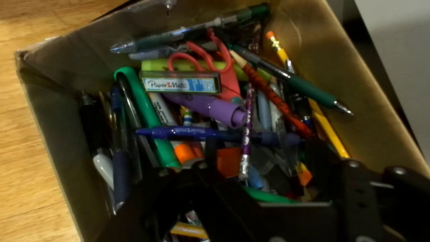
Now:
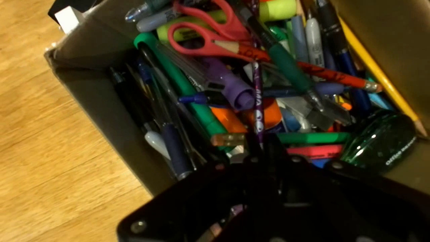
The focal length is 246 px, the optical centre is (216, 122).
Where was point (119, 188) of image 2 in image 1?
out of view
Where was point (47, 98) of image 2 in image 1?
[15, 133]
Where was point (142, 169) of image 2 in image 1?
[78, 192]
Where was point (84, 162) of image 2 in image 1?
[27, 211]
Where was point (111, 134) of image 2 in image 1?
[55, 146]
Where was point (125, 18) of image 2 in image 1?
[110, 49]
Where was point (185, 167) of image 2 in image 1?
[127, 195]
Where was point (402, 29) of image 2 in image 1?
[358, 102]
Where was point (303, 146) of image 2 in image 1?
hidden
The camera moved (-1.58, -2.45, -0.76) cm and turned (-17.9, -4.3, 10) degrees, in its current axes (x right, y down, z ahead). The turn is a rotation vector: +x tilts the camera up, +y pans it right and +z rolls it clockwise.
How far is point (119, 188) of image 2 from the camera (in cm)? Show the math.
In image 1: out of view, so can't triangulate
Depth ≈ 74.5 cm
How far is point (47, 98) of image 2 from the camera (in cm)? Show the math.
In image 1: (15, 133)
Lens distortion: small
Without the rotation = (15, 133) rotated by (17.9, 4.3, -10) degrees = (40, 89)
Shift in y = 89 − 98 = -9 px, too small to triangulate
Depth ≈ 71.5 cm
